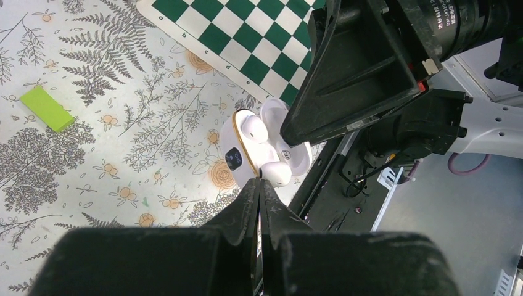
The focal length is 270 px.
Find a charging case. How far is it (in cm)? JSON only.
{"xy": [247, 154], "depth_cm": 15.6}
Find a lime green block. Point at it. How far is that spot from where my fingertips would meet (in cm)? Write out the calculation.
Where the fingertips would meet: at (258, 184), depth ≈ 14.9 cm
Lime green block: at (37, 98), depth ≈ 29.6 cm
Ahead = object depth - fingertip depth = 29.6 - 14.9 = 14.7 cm
Right of the fingertips ≈ -25.3 cm
Down from the fingertips ≈ -7.7 cm
Distance = √(ahead² + right² + down²) = √(14.7² + (-25.3)² + (-7.7)²) = 30.3 cm
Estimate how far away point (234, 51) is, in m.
0.401
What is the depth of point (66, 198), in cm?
30.5
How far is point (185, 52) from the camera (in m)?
0.375
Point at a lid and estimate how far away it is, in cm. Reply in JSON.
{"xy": [296, 155], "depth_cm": 16.5}
